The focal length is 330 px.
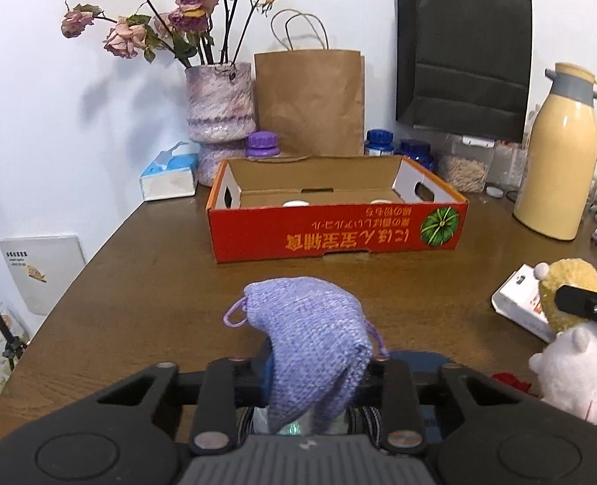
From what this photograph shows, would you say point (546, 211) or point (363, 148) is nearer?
point (546, 211)

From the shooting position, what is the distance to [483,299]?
0.323m

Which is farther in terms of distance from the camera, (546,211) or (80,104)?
(80,104)

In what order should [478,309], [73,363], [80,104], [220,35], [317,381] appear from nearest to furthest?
[317,381] → [73,363] → [478,309] → [220,35] → [80,104]

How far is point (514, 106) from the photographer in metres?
0.511

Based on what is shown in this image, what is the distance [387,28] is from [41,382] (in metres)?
0.785

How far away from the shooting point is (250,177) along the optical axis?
0.567 meters

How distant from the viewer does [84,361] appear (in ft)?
0.813

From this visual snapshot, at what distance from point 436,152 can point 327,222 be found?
40.6cm

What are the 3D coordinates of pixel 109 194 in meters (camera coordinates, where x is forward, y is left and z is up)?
(0.747, 0.487, 0.128)

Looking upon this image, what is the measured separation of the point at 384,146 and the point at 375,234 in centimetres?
31.0

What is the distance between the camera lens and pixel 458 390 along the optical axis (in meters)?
0.074

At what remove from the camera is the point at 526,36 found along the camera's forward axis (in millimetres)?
430

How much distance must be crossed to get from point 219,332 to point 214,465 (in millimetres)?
252

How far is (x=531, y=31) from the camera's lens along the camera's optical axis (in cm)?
42.1

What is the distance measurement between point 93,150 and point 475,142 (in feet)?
2.827

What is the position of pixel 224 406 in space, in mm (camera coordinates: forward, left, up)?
(71, 18, -39)

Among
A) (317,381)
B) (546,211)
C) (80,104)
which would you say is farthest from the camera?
(80,104)

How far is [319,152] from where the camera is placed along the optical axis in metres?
0.617

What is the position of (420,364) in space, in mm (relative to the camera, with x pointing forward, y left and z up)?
(219, -89, -89)

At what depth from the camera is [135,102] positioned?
2.092 feet

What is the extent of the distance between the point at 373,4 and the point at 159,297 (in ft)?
2.146

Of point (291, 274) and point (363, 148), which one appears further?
point (363, 148)
